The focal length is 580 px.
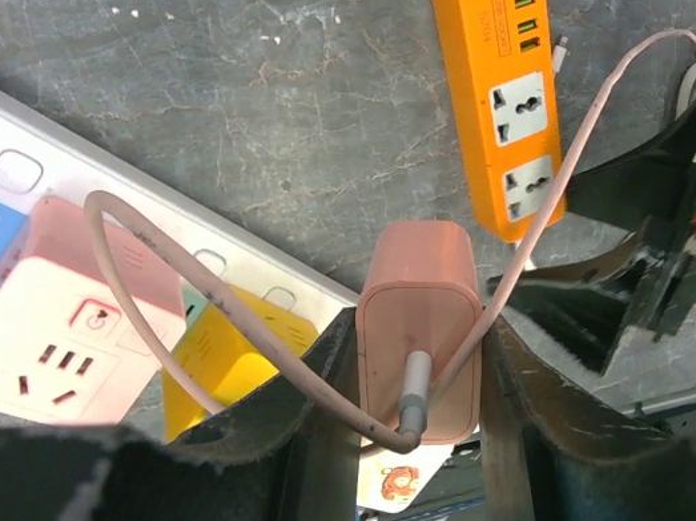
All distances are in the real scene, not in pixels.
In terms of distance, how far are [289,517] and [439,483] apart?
42.6 cm

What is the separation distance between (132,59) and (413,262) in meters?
0.19

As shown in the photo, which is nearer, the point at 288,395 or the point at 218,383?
the point at 288,395

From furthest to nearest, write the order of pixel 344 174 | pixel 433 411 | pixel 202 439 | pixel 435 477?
pixel 435 477, pixel 344 174, pixel 433 411, pixel 202 439

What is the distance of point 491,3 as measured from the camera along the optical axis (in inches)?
10.61

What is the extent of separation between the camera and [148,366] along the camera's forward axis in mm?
228

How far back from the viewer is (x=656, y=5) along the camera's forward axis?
0.34 m

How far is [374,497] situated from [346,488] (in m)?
0.21

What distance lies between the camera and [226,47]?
27.3 cm

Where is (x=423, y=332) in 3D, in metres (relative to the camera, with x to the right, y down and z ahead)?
(0.017, 0.016, 0.124)

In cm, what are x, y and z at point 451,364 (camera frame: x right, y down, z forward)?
(2.3, 2.3, 12.4)

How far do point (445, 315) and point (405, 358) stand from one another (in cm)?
1.3

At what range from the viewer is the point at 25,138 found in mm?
237

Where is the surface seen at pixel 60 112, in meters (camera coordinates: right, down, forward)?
(-0.122, -0.064, 0.264)

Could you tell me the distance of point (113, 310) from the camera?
8.38 inches

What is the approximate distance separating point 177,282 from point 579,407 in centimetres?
19.6

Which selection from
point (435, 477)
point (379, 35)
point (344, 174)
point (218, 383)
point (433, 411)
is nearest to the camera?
point (433, 411)

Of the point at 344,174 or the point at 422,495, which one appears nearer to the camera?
the point at 344,174

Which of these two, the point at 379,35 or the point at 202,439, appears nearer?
the point at 202,439

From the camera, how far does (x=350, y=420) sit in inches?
3.78

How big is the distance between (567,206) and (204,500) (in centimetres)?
34.9

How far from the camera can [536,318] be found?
0.30m

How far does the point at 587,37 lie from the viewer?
332 millimetres
